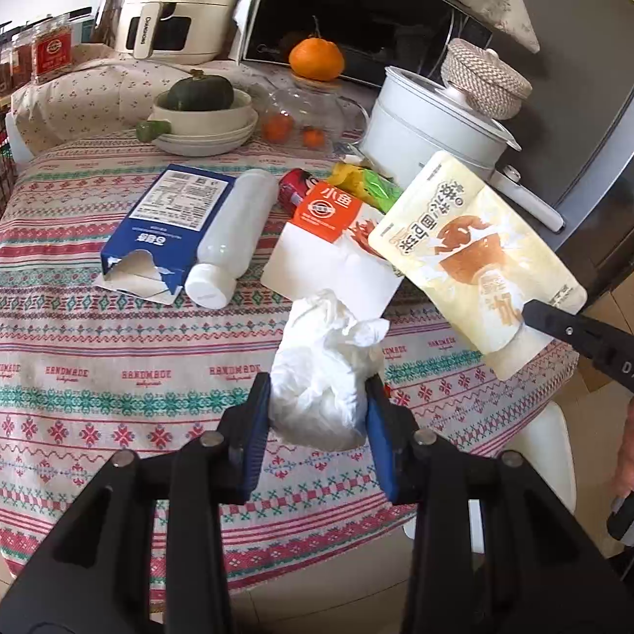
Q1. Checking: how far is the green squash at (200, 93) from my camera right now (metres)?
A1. 0.306 m.

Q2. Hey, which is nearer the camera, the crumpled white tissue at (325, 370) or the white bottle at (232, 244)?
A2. The crumpled white tissue.

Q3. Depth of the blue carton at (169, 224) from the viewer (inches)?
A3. 9.7 in.

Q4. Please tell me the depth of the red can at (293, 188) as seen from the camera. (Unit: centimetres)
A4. 30.6 cm.

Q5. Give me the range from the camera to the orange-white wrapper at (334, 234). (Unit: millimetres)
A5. 274 mm.

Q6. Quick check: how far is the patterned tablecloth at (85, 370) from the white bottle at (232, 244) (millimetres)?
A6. 160 mm.

